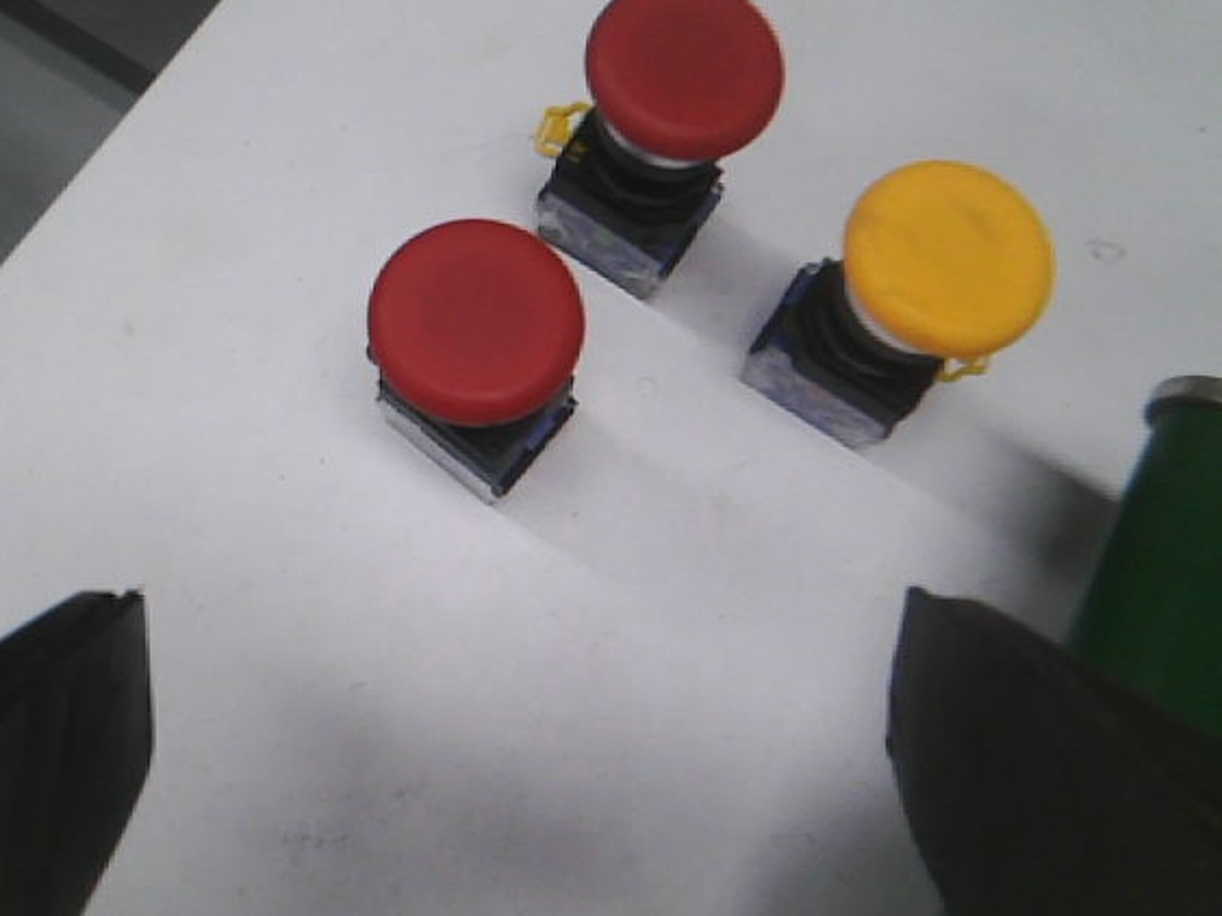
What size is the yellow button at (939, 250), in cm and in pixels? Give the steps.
Real size ≈ 3.8 cm
Endpoints: (874, 185), (1021, 332)
Apparent size = √((1021 - 874)² + (332 - 185)²) = 208 px
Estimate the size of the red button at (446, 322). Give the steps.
Real size ≈ 3.7 cm
Endpoints: (370, 322), (582, 322)
Apparent size = 582 - 370 = 212 px
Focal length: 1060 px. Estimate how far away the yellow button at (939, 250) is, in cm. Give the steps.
Depth = focal length × real size / apparent size = 1060 × 3.8 / 208 = 19.4 cm
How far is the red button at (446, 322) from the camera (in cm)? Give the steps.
Depth = focal length × real size / apparent size = 1060 × 3.7 / 212 = 18.5 cm
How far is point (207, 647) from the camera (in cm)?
24.0
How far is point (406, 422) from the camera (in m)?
0.236
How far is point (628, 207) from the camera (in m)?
0.234
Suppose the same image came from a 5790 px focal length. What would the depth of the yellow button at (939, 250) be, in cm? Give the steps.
Depth = focal length × real size / apparent size = 5790 × 3.8 / 208 = 105.8 cm
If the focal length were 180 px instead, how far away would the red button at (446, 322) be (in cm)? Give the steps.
Depth = focal length × real size / apparent size = 180 × 3.7 / 212 = 3.1 cm
